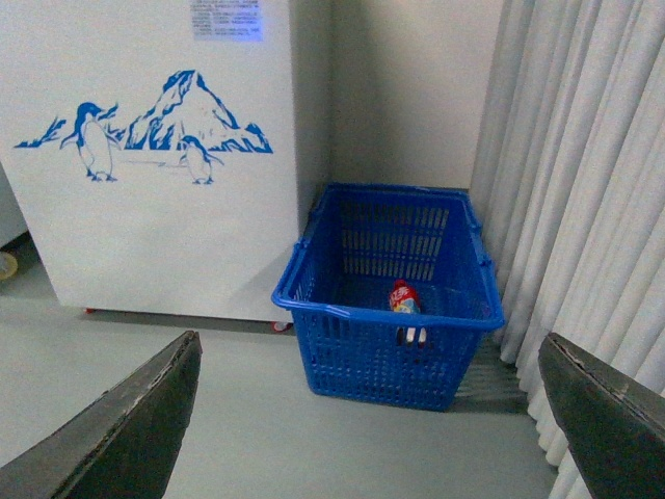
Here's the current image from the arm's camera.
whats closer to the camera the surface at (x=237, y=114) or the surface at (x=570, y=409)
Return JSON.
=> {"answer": "surface at (x=570, y=409)"}
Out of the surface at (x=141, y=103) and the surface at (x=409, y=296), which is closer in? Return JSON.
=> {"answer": "surface at (x=141, y=103)"}
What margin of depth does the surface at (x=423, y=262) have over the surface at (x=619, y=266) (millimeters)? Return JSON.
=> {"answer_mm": 527}
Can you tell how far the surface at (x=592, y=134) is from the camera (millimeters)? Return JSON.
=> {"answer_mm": 520}
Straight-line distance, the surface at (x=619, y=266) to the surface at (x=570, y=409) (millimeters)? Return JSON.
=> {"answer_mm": 479}
